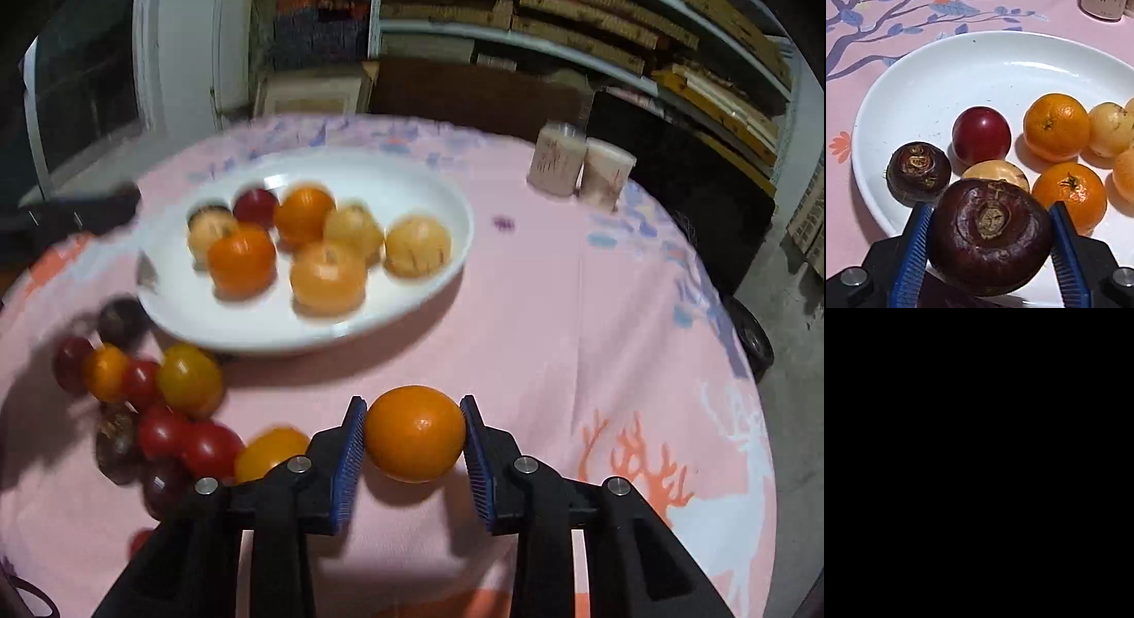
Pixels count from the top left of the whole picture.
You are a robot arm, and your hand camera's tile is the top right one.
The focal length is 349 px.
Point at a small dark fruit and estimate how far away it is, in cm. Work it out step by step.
Location: (919, 173)
Opposite edges: (886, 180), (950, 165)
Apparent span = sqrt((950 - 886)**2 + (180 - 165)**2) = 66 px
Physical span ~ 4.0 cm
Depth = focal length * physical span / apparent span = 349 * 4.0 / 66 = 21.2 cm
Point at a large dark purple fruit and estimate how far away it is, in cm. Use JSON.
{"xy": [991, 232], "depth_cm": 10.4}
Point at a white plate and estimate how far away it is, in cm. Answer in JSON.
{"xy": [993, 71], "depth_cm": 31.7}
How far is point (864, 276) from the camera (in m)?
0.076
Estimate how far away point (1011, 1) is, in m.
0.468
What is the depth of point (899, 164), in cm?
20.2
